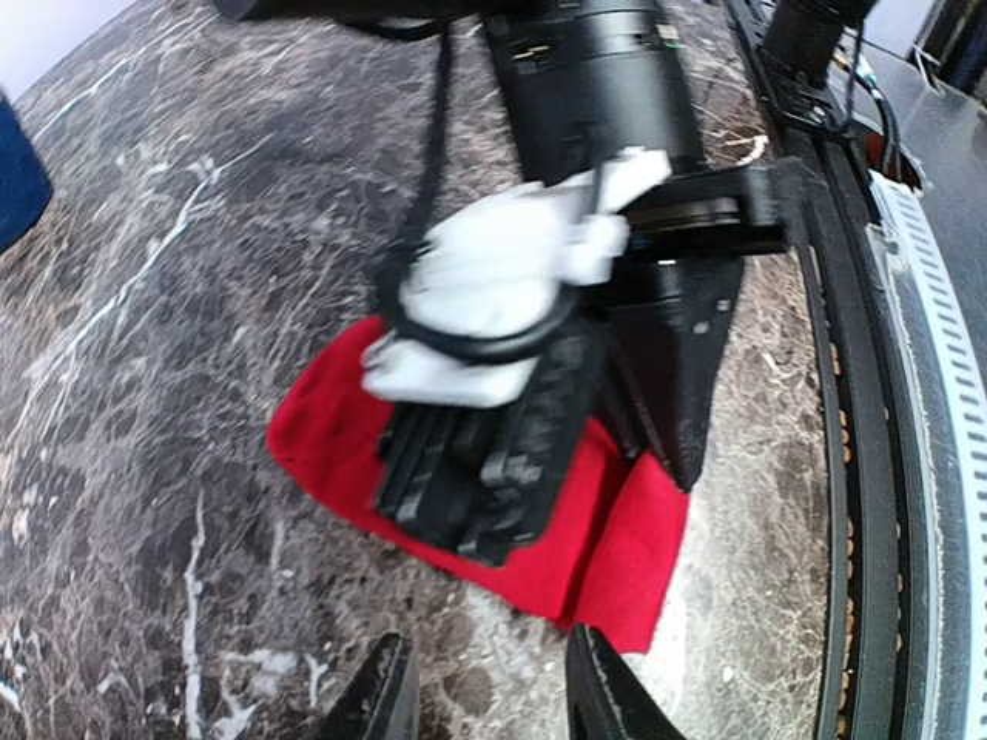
(1) For the dark blue mug at (33, 199) to reach the red fabric at (597, 571), which depth direction relative to the camera is needed: farther or closer?
Solution: closer
(2) what side of the dark blue mug at (33, 199) is the gripper on, horizontally speaking, in this image?
Solution: right
(3) The dark blue mug at (33, 199) doesn't move. Which way, right or left, does the red fabric at (597, 571) need to travel in the image to reach it?
Solution: left
(4) Taking the red fabric at (597, 571) as the starting point, is the dark blue mug at (33, 199) up or down in the frame?
Solution: up
